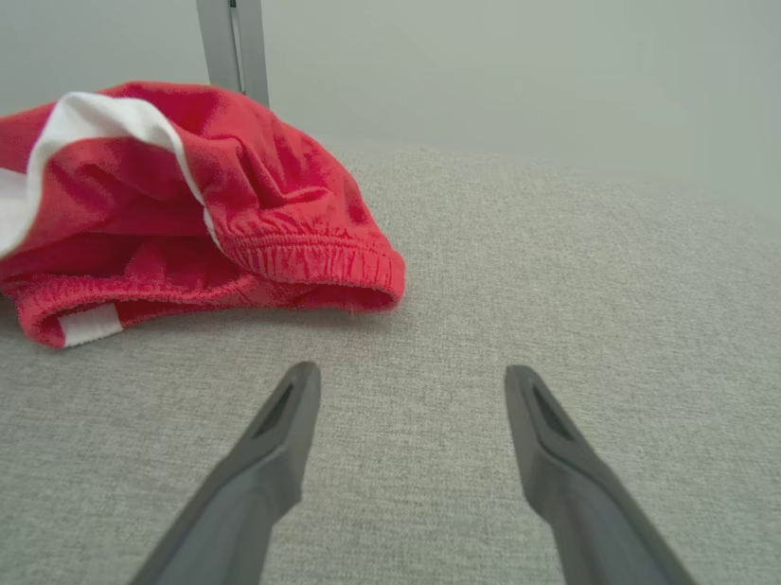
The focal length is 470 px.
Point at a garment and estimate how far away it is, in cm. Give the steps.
Position in the image: (167, 190)
Edge pixels: (71, 92), (99, 338)
Size in pixels = sqrt((99 - 71)**2 + (338 - 92)**2) = 248 px
Physical size ~ 8.6 cm
Distance from the camera = focal length * physical size / size in pixels = 470 * 8.6 / 248 = 16.3 cm
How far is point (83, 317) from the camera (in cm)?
17.6
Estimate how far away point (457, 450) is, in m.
0.162
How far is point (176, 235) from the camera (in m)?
0.177
